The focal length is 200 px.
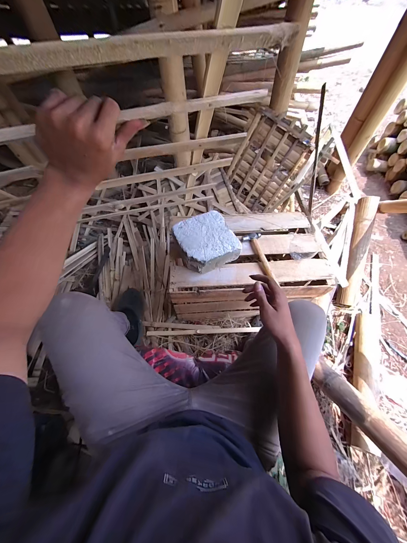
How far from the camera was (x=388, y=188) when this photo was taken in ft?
4.600

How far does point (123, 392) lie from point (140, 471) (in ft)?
0.674

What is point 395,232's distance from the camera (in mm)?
1241

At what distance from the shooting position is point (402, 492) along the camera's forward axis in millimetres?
658

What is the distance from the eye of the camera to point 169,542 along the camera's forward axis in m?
0.158

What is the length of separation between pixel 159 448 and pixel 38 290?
287 mm

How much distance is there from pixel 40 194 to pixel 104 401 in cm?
38.1

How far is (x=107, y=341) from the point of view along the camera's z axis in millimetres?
422

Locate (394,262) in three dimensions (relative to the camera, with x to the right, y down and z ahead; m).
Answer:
(1.084, -0.050, 1.124)

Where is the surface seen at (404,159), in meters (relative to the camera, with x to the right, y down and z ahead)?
(1.295, -0.720, 1.277)

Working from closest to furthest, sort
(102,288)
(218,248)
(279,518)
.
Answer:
1. (279,518)
2. (218,248)
3. (102,288)

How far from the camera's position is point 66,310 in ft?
1.263

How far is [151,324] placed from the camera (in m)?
0.903

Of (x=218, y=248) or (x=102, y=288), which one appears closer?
(x=218, y=248)

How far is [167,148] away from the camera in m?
0.355

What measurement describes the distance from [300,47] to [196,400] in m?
1.397

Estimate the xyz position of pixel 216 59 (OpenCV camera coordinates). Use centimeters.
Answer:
(1.5, -24.4, 22.8)

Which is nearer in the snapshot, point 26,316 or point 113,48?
point 113,48

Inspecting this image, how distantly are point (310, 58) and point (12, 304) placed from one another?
1.836m

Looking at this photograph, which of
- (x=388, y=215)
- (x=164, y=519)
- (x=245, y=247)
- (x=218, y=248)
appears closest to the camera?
(x=164, y=519)

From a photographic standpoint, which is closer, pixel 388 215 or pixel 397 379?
pixel 397 379

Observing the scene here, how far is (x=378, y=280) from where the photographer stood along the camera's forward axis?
1.074 meters

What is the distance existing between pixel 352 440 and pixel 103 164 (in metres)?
1.122
